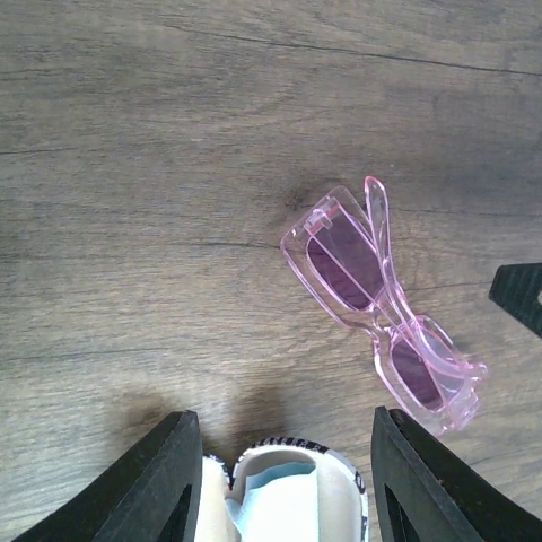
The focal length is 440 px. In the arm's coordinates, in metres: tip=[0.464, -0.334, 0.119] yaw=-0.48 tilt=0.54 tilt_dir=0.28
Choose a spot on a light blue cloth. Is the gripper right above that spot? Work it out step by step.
Light blue cloth: at (278, 508)
Going straight down, the gripper lands at: (188, 339)
Offset right in the image ≈ 0.030 m
Offset up in the image ≈ -0.071 m
Image right, in the arm's axes = (cos(yaw), sin(yaw)) = (cos(-0.48), sin(-0.48)) = (0.887, -0.462)
Image up, in the arm's axes = (-sin(yaw), cos(yaw)) = (0.462, 0.887)
Move = offset right · image right + offset up · image up = 0.030 · (0.887, -0.462) + (-0.071) · (0.462, 0.887) = (-0.006, -0.077) m
New position = tip + move = (0.464, -0.334) + (-0.006, -0.077) = (0.458, -0.411) m
Length of the move = √((-0.006)² + (-0.077)²) = 0.077 m
Lined up (within 0.02 m)? 0.077 ≥ 0.02, so no
